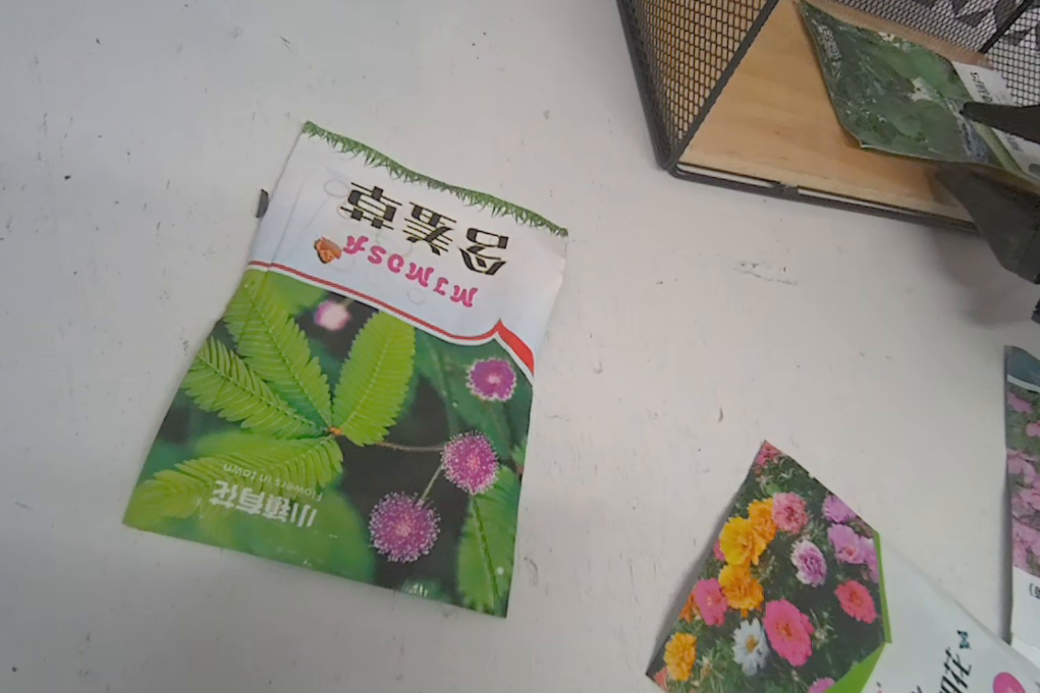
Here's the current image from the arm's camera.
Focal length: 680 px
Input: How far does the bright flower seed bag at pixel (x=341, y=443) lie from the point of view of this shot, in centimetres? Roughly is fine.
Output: It's 21 cm away.
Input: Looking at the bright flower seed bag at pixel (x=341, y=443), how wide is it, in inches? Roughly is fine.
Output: Somewhere near 4 in.
